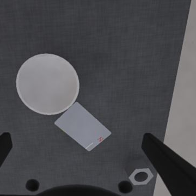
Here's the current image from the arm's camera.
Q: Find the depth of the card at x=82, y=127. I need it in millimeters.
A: 231 millimetres
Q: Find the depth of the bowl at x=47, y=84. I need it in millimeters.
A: 191 millimetres
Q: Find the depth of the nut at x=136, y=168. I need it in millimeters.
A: 259 millimetres
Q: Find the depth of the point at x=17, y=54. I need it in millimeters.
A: 171 millimetres
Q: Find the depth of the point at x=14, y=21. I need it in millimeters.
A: 158 millimetres
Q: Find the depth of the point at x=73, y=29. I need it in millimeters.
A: 178 millimetres
